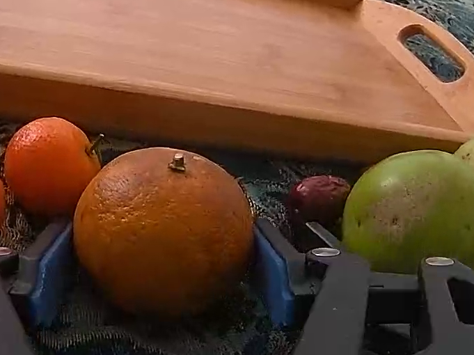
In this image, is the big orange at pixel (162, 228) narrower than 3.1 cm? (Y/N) N
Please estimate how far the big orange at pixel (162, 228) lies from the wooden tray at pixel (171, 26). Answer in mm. 213 mm
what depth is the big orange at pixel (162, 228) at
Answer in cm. 12.1 cm
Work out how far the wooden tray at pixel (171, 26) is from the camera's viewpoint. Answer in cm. 32.0 cm
